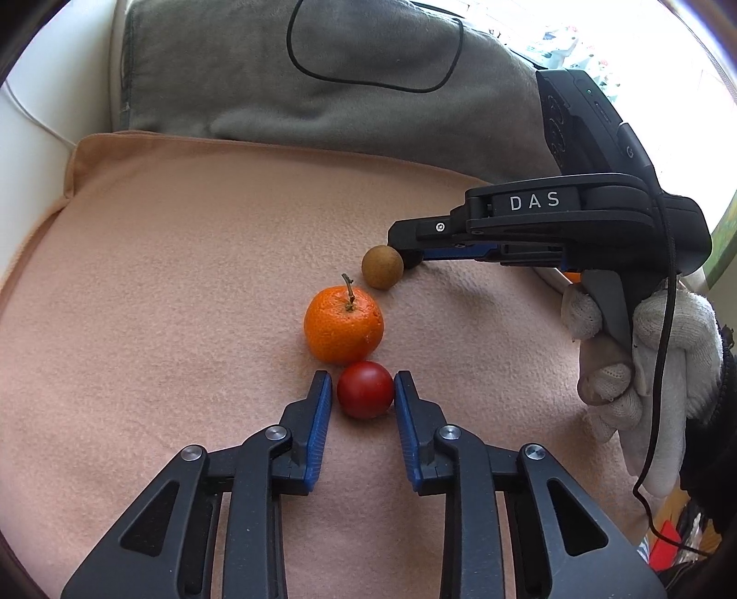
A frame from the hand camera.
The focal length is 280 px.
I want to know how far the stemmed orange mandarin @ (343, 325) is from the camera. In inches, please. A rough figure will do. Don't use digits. five inches
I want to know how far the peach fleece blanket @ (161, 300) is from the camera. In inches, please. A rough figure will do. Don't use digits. five inches
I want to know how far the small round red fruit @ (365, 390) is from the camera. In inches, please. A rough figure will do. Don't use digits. four inches
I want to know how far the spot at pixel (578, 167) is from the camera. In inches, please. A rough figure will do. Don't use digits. four inches
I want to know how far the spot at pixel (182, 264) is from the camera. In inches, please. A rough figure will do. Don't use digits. six inches
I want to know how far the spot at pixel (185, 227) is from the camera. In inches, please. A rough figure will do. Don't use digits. six inches
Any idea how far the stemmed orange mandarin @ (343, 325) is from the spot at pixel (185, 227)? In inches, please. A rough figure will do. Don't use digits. five inches
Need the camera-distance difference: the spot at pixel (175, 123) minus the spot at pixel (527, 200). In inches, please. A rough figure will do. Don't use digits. four inches
